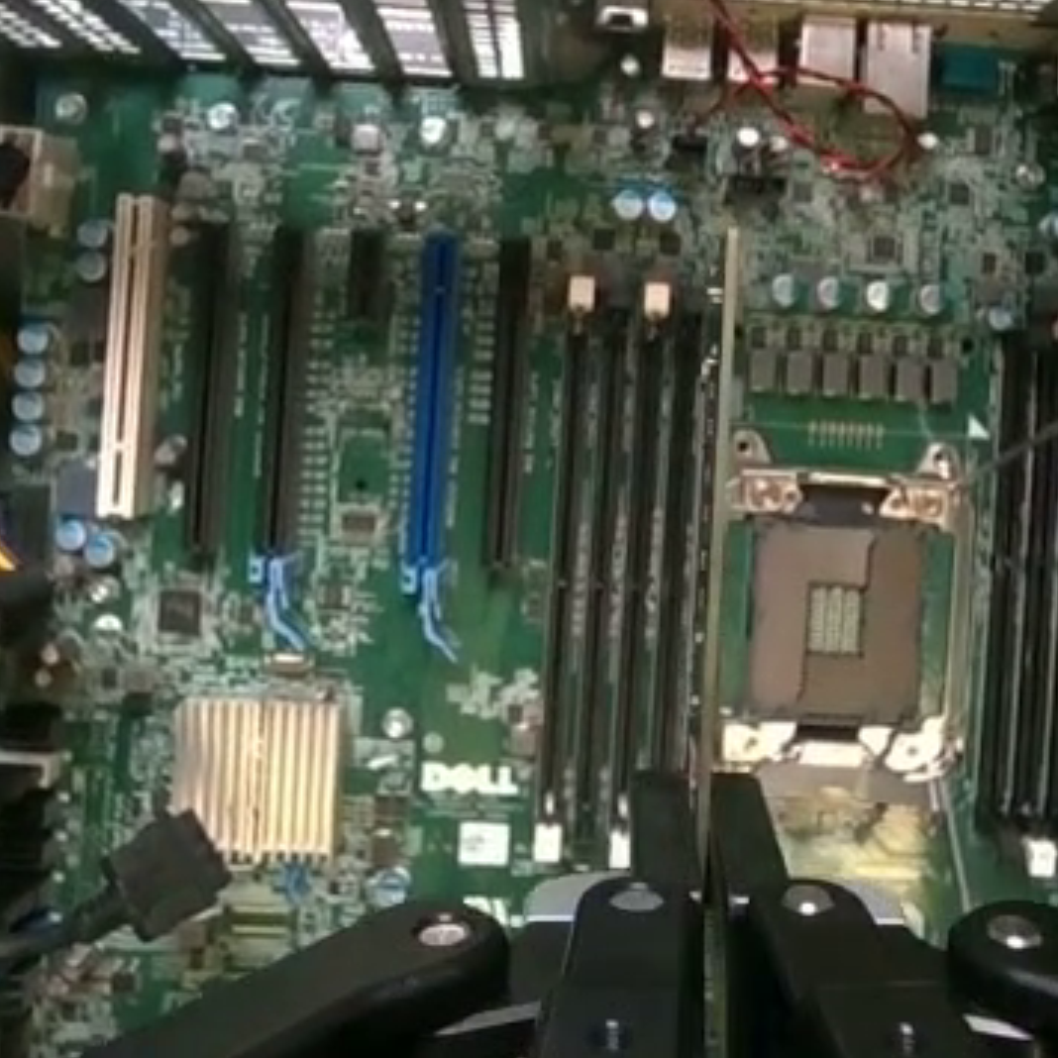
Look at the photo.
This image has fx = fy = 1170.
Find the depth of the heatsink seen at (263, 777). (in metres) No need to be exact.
I'd estimate 0.32 m.

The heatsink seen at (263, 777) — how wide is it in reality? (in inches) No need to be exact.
Approximately 2 in.

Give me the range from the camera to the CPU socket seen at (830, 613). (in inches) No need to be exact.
About 13 in from the camera.

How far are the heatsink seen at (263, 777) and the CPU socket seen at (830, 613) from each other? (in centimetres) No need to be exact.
Approximately 16 cm.

